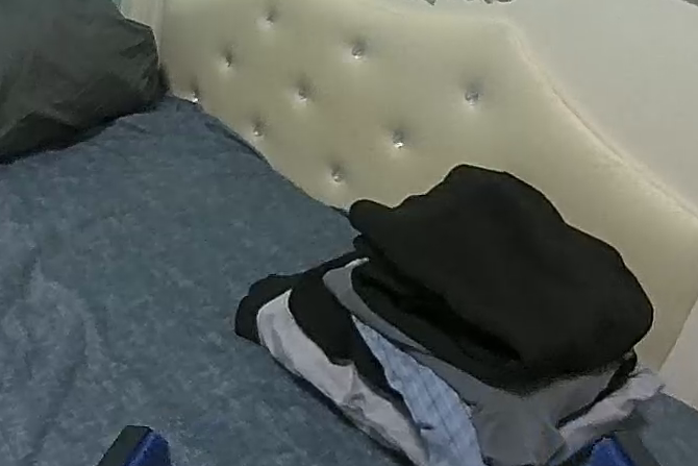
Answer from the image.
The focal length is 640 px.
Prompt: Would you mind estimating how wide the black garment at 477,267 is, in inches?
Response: Roughly 9.2in.

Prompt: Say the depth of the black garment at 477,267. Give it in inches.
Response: Depth: 19.4in.

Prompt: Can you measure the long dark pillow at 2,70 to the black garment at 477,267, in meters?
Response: It comes to 0.833m.

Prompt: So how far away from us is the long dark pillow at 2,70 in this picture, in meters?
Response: 0.871m from the camera.

